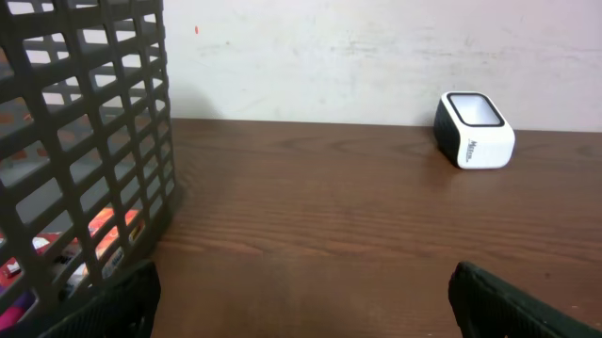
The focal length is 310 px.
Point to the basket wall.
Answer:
(84, 141)

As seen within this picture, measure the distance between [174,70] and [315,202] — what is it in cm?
37.7

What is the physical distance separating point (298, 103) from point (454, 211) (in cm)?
33.9

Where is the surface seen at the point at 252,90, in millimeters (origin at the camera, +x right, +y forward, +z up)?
(-92, 579, 148)

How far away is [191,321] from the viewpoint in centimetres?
25.4

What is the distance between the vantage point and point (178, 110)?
1.983 ft

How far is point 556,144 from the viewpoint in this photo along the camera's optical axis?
1.796 feet

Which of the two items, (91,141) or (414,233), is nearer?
(91,141)

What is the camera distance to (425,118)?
603 mm

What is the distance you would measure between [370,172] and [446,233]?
142mm

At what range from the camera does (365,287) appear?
28.6 centimetres

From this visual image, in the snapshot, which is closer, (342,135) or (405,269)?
(405,269)

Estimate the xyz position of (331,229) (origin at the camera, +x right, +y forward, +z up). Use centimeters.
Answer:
(3.5, 35.4, -7.0)

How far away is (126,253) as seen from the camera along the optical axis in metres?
0.264

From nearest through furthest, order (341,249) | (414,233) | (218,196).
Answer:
(341,249) < (414,233) < (218,196)

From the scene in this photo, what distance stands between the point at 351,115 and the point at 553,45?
14.46 inches

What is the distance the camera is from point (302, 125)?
59.5 cm

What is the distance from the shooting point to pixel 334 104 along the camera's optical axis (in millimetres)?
590
